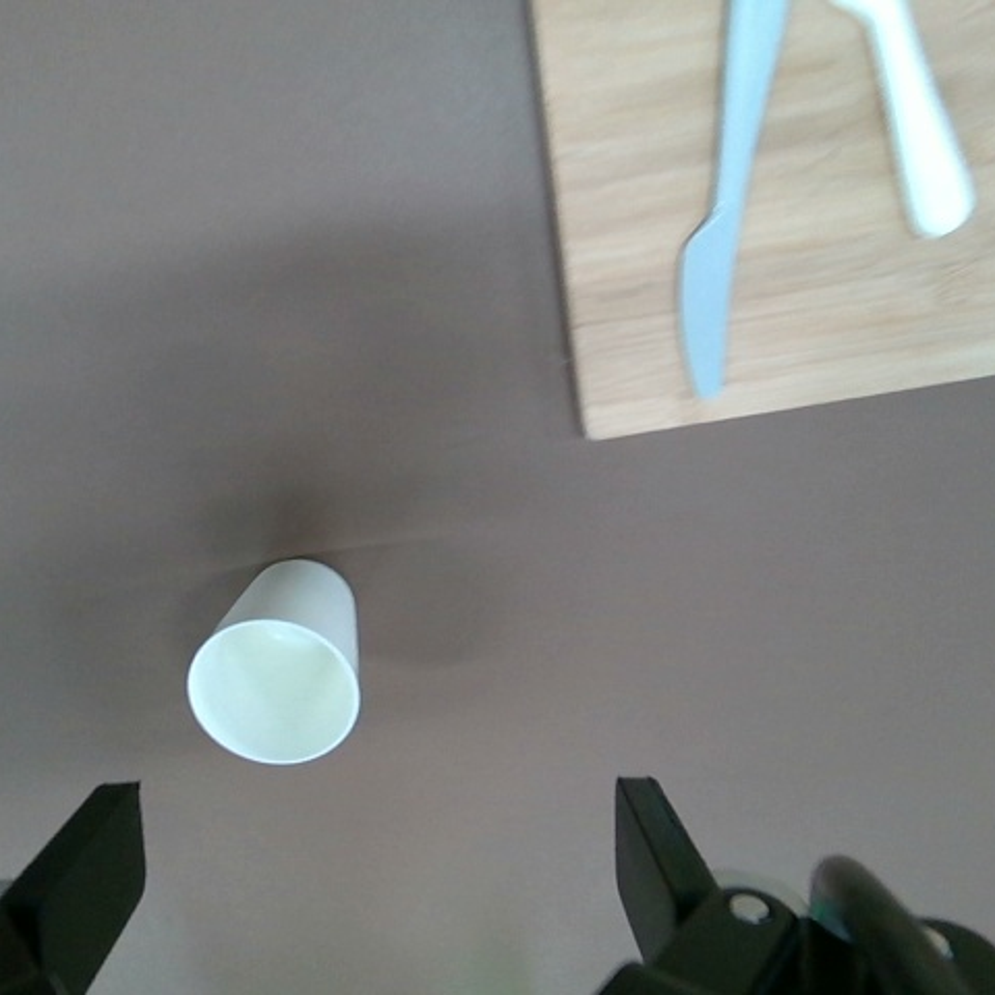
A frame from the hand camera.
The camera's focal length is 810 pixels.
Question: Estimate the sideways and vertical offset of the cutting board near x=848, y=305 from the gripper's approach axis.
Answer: 7.8 in to the right, then 4.9 in up

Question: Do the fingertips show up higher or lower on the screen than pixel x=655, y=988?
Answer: higher

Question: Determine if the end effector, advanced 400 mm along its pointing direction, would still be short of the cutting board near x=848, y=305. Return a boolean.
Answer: false

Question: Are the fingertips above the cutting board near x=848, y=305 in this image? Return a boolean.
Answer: false

